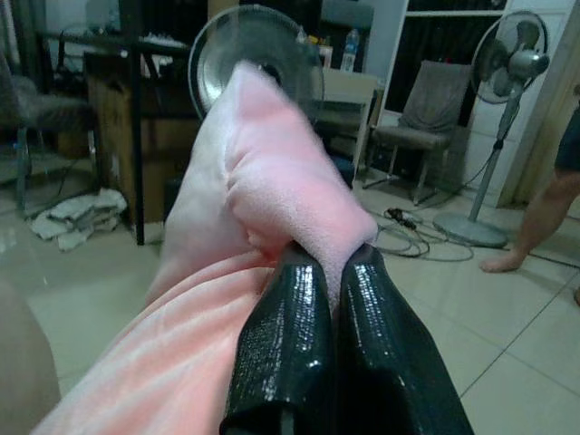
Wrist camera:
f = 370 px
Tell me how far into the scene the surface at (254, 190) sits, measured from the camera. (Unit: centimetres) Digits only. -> 10.7
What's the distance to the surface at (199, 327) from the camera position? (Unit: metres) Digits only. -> 0.098
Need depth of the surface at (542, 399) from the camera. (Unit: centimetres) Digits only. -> 92.8
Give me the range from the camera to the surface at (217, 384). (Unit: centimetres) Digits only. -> 8.1
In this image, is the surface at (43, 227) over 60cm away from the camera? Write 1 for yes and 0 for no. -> 1
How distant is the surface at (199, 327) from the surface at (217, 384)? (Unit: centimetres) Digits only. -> 2.0
